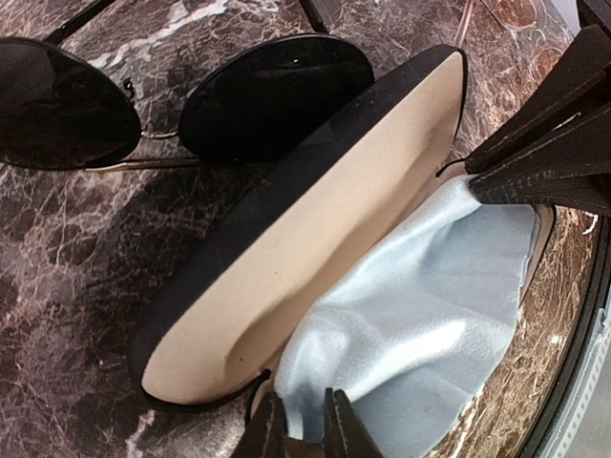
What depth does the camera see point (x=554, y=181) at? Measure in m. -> It's about 0.092 metres away.
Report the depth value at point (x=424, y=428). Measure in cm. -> Point (x=424, y=428) sits about 8.0 centimetres away.
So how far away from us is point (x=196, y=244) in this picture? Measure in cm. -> 11.0 centimetres.
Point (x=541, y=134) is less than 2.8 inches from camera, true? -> No
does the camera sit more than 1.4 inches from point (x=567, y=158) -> Yes
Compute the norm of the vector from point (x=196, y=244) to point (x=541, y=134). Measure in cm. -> Around 12.9 centimetres, point to point.
